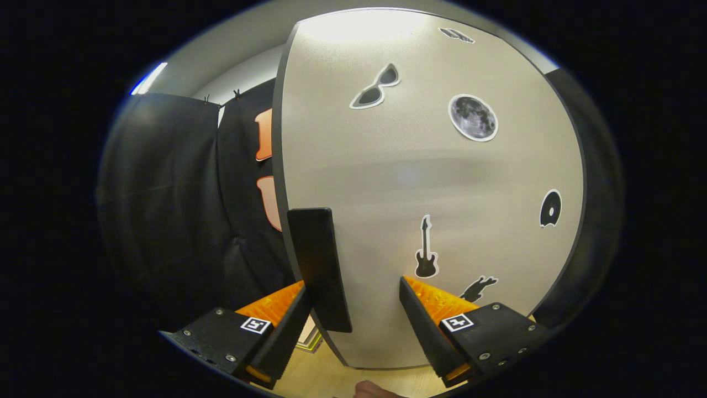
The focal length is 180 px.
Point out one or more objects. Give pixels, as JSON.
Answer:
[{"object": "dark disc", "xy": [550, 208]}, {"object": "flat black handle", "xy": [320, 268]}, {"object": "dark silhouette", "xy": [478, 287]}, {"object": "round moon", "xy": [472, 117]}, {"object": "black booth wall", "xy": [165, 193]}, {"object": "shoe cabinet door", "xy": [431, 183]}]

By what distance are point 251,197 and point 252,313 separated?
92.5 cm

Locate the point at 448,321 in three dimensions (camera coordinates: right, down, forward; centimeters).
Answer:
(4.8, 7.0, 6.8)

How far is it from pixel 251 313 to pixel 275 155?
143 mm

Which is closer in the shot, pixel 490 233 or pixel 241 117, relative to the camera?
pixel 490 233

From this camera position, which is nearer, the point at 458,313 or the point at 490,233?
the point at 458,313

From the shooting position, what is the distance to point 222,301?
74.1 centimetres

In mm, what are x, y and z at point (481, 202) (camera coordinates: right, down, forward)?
(101, -4, 124)

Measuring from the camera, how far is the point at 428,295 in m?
0.11

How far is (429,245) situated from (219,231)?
1.10 meters

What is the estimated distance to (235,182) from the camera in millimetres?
802

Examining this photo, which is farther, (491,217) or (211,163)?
(211,163)

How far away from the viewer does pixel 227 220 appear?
0.84 metres

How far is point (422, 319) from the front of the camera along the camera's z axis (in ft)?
0.28

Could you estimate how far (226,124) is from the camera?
743 mm

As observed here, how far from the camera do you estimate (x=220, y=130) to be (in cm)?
75.4

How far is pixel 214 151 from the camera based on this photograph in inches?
29.69
